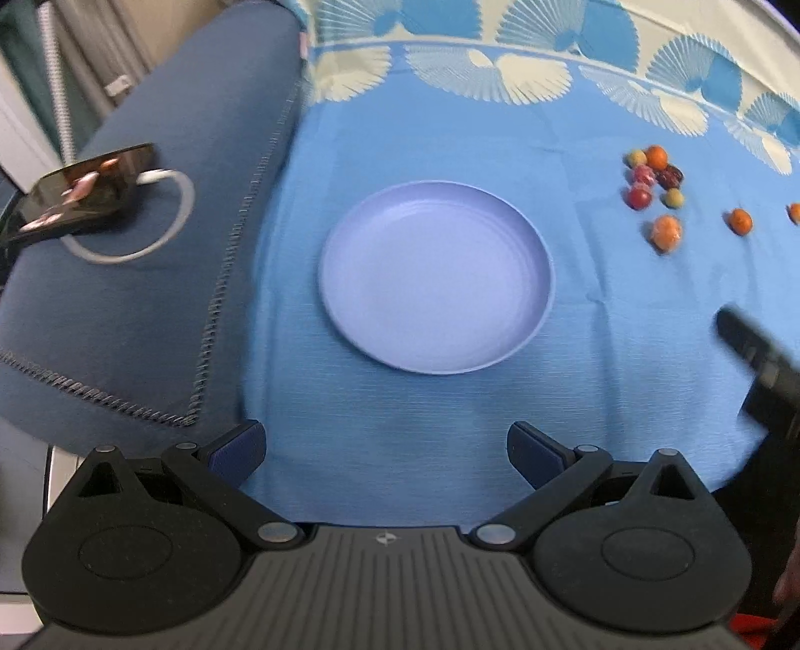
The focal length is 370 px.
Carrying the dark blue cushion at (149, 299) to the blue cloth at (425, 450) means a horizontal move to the right in the frame.
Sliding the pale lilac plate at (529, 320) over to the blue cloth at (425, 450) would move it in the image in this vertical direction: down.
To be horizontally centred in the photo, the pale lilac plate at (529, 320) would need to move left.
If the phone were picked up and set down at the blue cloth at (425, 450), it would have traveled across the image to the right.
